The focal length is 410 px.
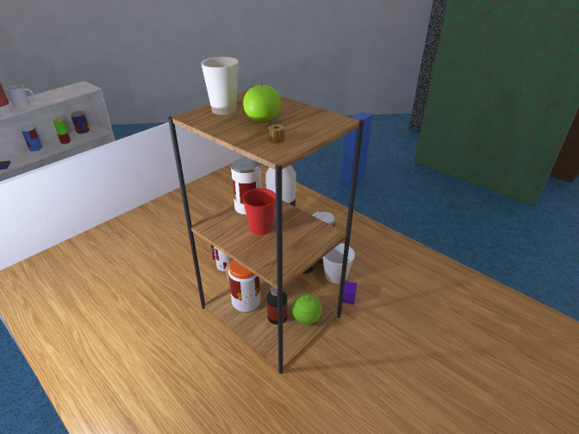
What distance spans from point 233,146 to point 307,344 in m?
0.545

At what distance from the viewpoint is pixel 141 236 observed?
4.378 feet

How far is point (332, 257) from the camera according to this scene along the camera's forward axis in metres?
1.198

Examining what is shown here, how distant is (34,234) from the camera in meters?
1.230

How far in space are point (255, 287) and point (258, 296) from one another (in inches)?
1.66

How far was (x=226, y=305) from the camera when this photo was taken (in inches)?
42.93

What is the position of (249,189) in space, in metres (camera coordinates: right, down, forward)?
(-0.090, -0.061, 0.924)

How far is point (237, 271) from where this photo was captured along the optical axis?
39.41 inches

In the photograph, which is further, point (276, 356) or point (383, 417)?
point (276, 356)

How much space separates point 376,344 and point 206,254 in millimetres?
566

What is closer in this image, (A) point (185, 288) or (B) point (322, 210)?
(A) point (185, 288)

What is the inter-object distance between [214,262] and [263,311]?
0.252m

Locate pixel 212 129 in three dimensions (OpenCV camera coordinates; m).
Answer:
(-0.138, -0.156, 0.733)

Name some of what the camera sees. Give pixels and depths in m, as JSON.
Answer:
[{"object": "cup", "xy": [261, 213], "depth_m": 0.867}, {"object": "gear", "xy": [277, 133], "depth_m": 0.677}, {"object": "can", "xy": [245, 180], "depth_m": 0.908}, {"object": "bottle", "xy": [273, 306], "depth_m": 1.003}]

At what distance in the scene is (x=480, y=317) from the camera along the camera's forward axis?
1.083 m

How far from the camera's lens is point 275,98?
2.380ft

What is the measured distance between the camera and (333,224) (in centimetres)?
116.9

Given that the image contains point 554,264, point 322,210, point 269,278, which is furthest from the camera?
point 554,264
